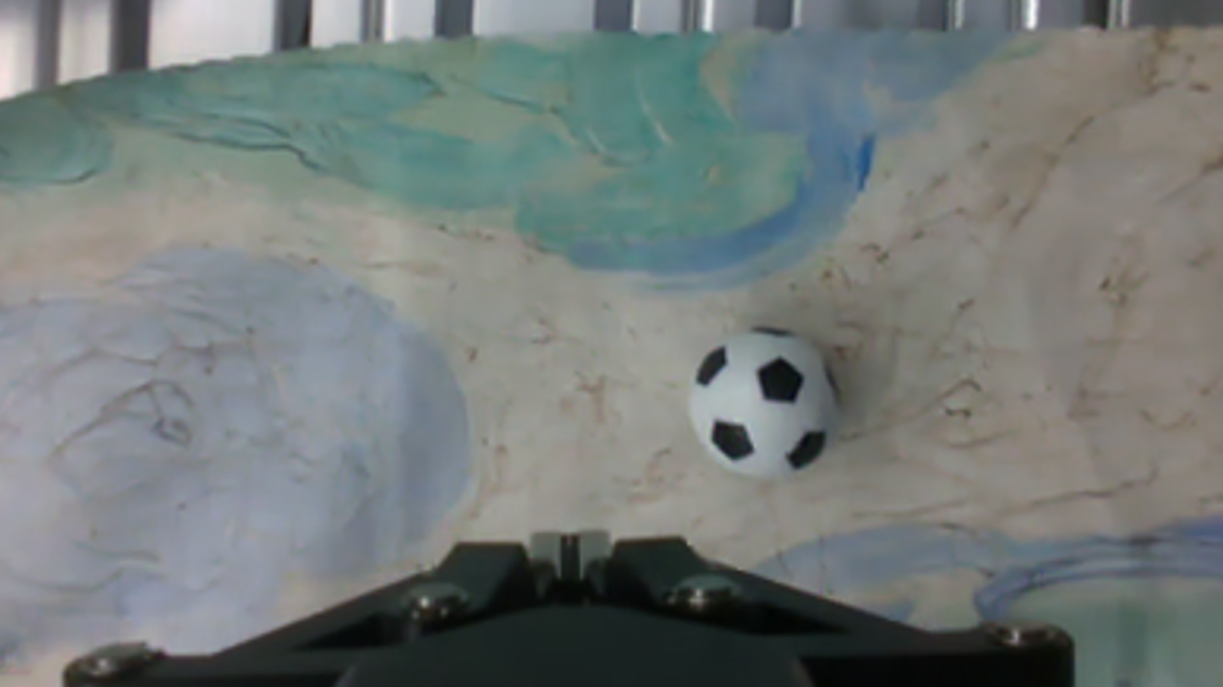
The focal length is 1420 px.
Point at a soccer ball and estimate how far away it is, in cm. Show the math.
Pixel: (764, 389)
Edge pixels: (733, 337), (792, 470)
Span in pixels = sqrt((792 - 733)**2 + (470 - 337)**2) = 145 px
Physical span ~ 3.2 cm
Depth = focal length * physical span / span in pixels = 1420 * 3.2 / 145 = 31.3 cm
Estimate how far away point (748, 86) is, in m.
0.35
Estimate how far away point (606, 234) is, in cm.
34.7
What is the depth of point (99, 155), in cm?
34.5
